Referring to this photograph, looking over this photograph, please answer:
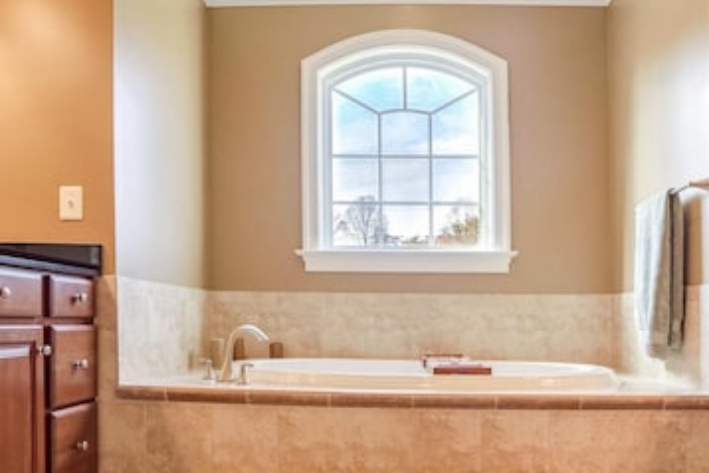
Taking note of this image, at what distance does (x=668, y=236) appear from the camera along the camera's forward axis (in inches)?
134

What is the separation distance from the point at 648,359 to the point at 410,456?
1.23 m

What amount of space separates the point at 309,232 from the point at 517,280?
39.5 inches

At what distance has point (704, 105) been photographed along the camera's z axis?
125 inches

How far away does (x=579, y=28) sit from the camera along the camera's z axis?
15.3 ft

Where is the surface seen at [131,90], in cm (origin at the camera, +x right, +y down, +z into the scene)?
(-78, -51, 347)

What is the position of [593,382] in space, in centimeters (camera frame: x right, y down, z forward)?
(81, 49, 335)

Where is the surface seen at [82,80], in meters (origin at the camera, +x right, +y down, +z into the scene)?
(-0.89, -0.52, 3.27)

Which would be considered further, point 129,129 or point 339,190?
point 339,190

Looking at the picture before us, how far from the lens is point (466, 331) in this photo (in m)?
4.60

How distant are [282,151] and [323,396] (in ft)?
6.04

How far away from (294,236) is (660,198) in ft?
6.06

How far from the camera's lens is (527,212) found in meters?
4.67

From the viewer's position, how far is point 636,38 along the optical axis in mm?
4073

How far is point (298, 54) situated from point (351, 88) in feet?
1.03

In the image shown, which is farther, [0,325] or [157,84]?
[157,84]

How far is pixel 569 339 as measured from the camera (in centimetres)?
459

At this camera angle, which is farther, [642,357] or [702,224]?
[642,357]

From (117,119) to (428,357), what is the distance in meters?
1.85

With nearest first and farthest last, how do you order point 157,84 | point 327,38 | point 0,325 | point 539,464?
point 0,325 → point 539,464 → point 157,84 → point 327,38

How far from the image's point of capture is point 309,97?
4.72m

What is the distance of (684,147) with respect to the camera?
11.2 feet

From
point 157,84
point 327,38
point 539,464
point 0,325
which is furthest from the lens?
point 327,38
